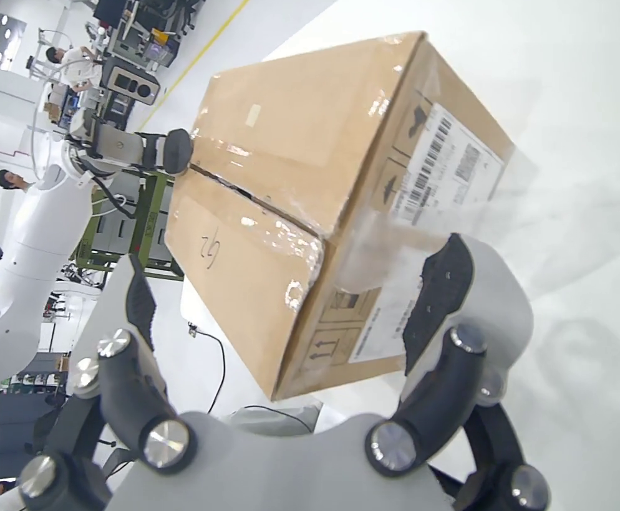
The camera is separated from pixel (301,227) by 193 millimetres.
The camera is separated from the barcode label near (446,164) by 200 millimetres.
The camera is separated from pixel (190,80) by 3118 millimetres.
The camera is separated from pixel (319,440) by 59 millimetres.
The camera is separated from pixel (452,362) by 68 millimetres.
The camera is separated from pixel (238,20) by 2424 millimetres.
